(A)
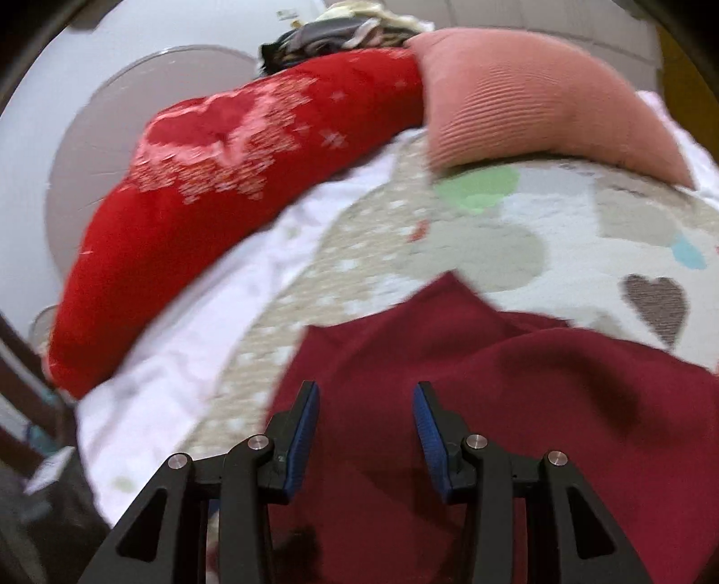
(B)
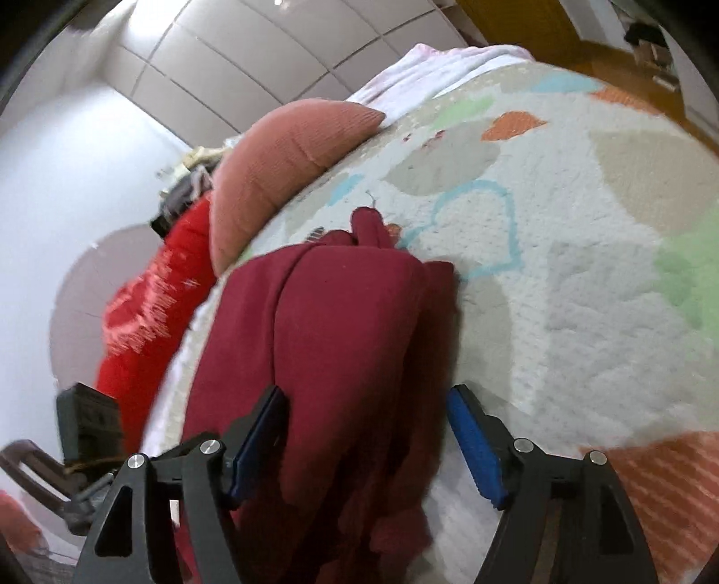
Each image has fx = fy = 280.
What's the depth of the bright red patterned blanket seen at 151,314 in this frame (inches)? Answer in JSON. {"result_in": 20.2}
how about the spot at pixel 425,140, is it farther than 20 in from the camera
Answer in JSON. {"result": false}
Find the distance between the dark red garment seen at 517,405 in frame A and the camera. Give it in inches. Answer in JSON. {"result_in": 4.5}
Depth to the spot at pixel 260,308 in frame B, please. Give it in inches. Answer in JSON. {"result_in": 6.4}
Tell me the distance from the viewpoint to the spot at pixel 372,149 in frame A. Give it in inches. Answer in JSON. {"result_in": 16.2}
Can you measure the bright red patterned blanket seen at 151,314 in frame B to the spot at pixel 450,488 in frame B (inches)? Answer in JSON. {"result_in": 26.5}
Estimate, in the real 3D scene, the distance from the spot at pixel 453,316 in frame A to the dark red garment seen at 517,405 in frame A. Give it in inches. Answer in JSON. {"result_in": 2.5}
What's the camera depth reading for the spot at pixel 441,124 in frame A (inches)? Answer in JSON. {"result_in": 10.0}
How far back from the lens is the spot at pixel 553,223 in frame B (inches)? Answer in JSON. {"result_in": 4.7}
